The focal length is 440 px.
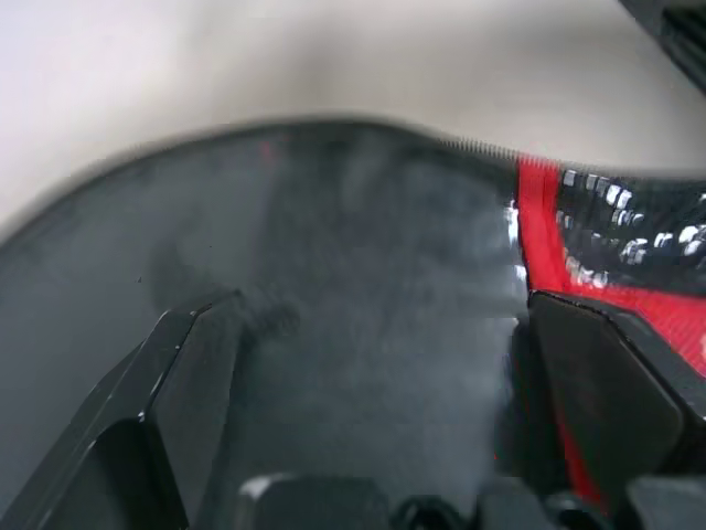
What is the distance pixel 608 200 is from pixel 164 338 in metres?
0.115

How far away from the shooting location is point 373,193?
130 millimetres

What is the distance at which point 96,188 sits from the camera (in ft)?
0.442

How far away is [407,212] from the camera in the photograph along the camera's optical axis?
0.126 meters

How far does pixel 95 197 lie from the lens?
13.3 centimetres

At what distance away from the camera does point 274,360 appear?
0.102 m

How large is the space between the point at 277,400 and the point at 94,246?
2.82 inches

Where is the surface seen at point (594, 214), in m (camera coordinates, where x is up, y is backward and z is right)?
(0.014, -0.117, 0.066)

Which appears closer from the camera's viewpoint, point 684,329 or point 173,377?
point 173,377

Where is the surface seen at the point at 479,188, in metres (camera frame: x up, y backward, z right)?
(0.024, -0.130, 0.038)

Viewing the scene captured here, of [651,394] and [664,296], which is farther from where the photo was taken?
[664,296]

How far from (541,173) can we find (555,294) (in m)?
0.045

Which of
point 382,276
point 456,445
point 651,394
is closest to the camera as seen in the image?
point 651,394

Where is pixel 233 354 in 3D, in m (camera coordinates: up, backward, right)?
(-0.020, -0.097, -0.027)

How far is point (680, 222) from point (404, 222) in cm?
7.2

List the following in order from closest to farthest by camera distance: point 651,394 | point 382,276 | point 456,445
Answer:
point 651,394 → point 456,445 → point 382,276

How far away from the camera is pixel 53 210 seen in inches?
5.12

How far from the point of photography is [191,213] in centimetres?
12.8

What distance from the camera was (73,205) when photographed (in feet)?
0.428

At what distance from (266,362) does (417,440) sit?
0.125 feet

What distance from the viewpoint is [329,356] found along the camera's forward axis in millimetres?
102

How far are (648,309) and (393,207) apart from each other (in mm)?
69

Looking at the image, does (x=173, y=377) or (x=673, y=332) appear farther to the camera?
(x=673, y=332)
